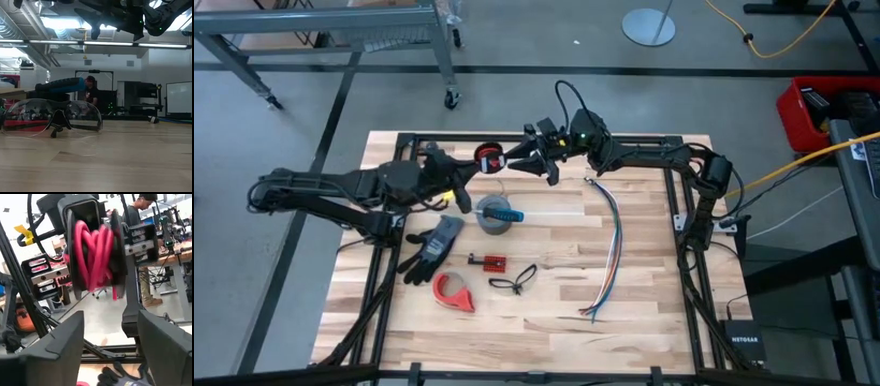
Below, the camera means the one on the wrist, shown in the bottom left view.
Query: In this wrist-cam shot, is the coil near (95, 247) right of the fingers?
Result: no
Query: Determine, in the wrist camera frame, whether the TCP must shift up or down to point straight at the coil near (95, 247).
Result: For pointing at the coil near (95, 247), the required shift in the wrist image is up.
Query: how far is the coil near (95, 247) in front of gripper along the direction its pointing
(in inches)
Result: To be level with the coil near (95, 247), the gripper must still advance 1.1 inches.
